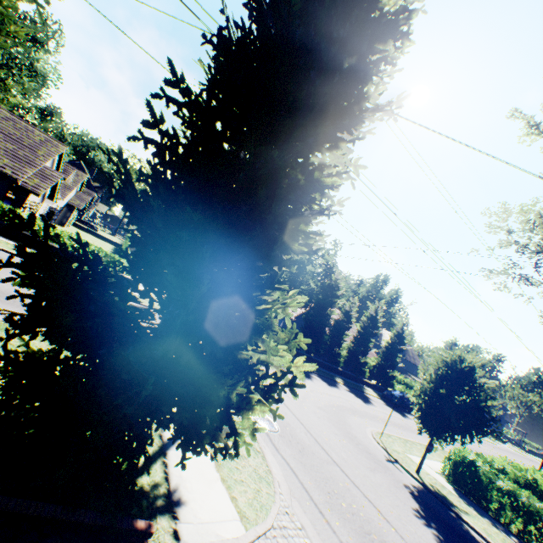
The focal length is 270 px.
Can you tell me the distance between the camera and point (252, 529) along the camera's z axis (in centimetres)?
514

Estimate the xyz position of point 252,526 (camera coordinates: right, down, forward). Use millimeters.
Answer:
(-367, 4897, 5215)

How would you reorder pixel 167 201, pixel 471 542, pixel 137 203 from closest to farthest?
pixel 137 203, pixel 167 201, pixel 471 542

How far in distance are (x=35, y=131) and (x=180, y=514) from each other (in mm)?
29621

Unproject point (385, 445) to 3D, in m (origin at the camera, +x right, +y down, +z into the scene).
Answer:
(6.07, 9.27, 14.44)

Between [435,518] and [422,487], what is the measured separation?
2404 millimetres

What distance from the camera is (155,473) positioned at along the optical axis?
5.29 meters

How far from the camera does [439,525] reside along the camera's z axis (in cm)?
922

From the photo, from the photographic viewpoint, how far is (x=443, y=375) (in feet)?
43.1

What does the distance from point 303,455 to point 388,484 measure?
158 inches

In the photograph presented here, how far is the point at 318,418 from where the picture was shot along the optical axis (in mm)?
13500

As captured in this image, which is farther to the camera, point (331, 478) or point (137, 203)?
point (331, 478)

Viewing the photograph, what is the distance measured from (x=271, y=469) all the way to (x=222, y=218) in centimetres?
699

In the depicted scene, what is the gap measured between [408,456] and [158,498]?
49.1 feet

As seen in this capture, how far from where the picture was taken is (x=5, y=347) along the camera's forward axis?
10.5 ft

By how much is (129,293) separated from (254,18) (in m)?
5.42

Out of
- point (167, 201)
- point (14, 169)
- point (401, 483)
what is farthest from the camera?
point (14, 169)

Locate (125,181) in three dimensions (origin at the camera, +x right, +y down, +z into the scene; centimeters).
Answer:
(-213, -130, 396)

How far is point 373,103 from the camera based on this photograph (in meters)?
5.29

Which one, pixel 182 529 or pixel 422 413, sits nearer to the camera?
pixel 182 529

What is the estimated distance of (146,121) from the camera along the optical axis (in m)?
4.11

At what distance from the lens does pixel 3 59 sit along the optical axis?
57.2 metres

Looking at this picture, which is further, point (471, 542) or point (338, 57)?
point (471, 542)
